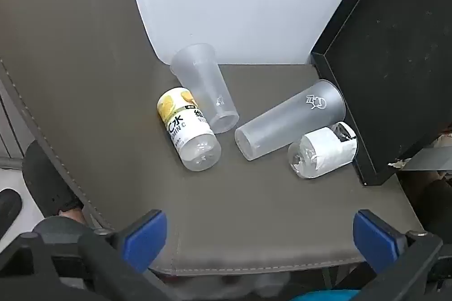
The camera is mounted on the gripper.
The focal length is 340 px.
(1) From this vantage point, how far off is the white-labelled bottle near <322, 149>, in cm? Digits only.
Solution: 49.8
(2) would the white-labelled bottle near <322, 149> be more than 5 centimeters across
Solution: Yes.
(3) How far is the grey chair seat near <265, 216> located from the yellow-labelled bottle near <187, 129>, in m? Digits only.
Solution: 0.168
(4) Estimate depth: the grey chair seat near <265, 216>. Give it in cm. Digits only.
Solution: 47.0
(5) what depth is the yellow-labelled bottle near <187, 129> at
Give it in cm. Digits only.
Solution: 48.0
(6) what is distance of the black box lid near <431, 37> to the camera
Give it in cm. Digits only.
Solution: 46.7
